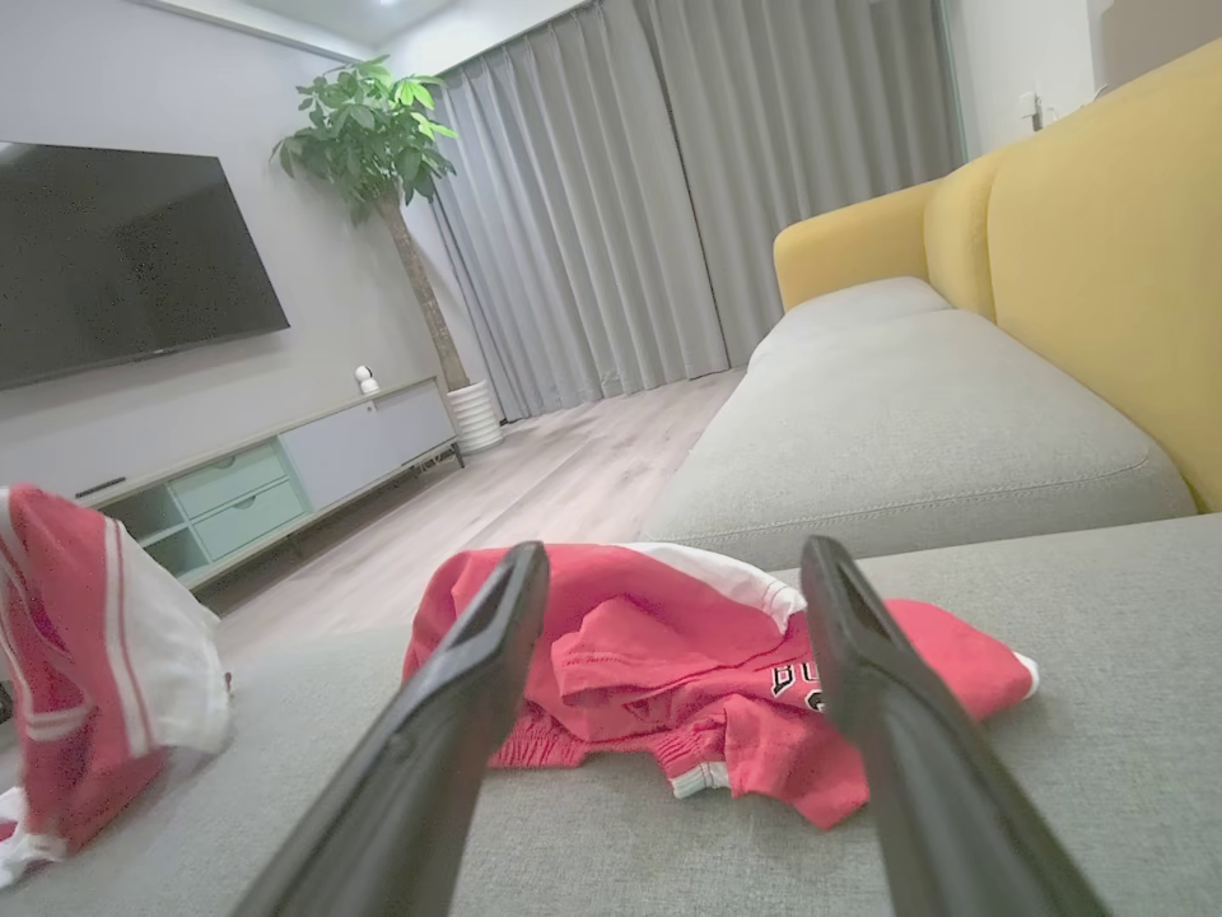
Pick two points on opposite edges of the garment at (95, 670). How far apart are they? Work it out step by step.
True span ≈ 21.1 cm
Opposite edges: (93, 837), (98, 514)
Span in the image = √((98 - 93)² + (837 - 514)²) = 323 px
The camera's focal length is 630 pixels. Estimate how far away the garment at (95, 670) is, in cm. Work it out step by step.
Distance from the camera = focal length × true span / span in the image = 630 × 21.1 / 323 = 41.2 cm
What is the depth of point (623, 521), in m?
1.832
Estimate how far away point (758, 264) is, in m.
3.663
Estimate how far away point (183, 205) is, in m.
2.380
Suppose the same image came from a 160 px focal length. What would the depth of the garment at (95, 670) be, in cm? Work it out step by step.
Distance from the camera = focal length × true span / span in the image = 160 × 21.1 / 323 = 10.5 cm
